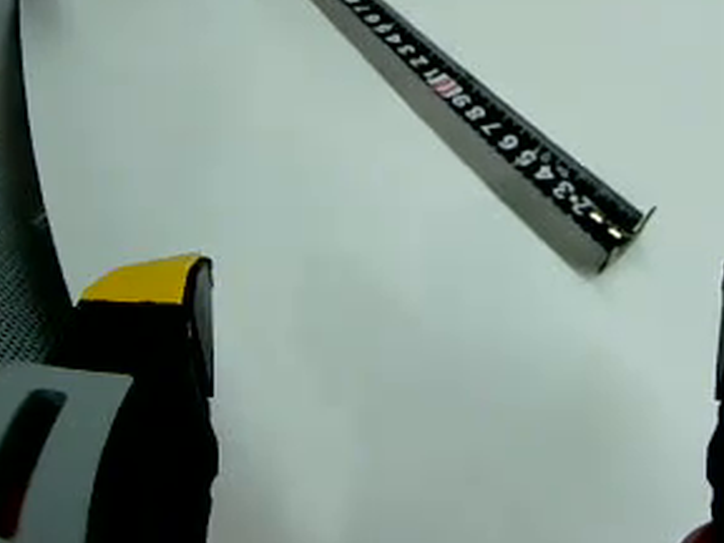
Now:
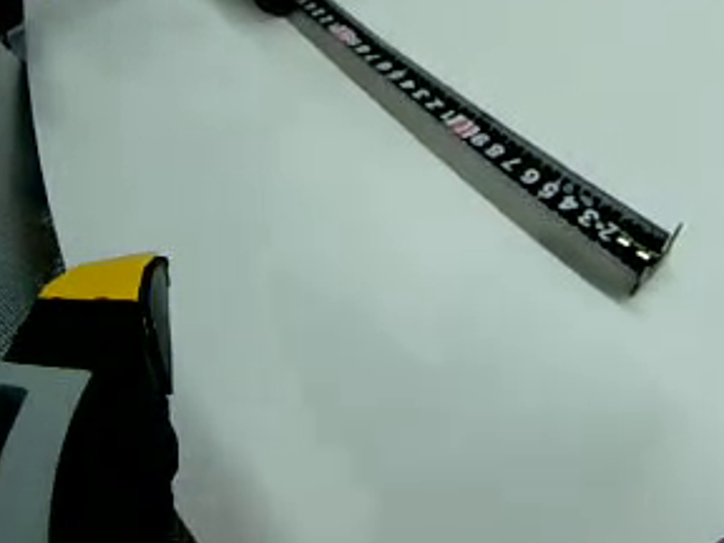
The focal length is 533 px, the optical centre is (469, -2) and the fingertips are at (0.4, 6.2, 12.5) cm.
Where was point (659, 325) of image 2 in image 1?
[626, 306]
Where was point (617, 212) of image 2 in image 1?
[592, 186]
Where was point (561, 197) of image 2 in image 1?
[538, 166]
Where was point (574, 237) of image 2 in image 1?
[547, 208]
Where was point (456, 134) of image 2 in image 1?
[438, 93]
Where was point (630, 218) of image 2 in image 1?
[604, 194]
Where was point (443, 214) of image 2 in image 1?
[419, 175]
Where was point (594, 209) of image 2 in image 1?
[570, 182]
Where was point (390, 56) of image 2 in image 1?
[379, 8]
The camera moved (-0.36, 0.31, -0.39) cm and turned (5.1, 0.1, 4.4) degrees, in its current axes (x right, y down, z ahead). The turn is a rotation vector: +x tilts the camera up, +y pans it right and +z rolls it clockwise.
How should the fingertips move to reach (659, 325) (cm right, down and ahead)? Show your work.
In image 1: (626, 306)
Lens distortion: too large to triangulate
Depth ~ 15.5 cm
Right of the camera ~ 6.8 cm
Down from the camera ~ 11.6 cm
From the fingertips = (right, down, depth) - fingertips = (6.8, 11.6, 15.5) - (0.4, 6.2, 12.5) = (6.4, 5.4, 3.0) cm
Is that point where the fingertips would close? no
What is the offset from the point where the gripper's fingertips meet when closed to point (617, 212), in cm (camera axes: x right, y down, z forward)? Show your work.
In image 1: (592, 186)
Lens distortion: too large to triangulate
Depth ~ 18.4 cm
Right of the camera ~ 5.6 cm
Down from the camera ~ 8.1 cm
From the fingertips = (right, down, depth) - fingertips = (5.6, 8.1, 18.4) - (0.4, 6.2, 12.5) = (5.2, 1.9, 5.9) cm
Is that point where the fingertips would close? no
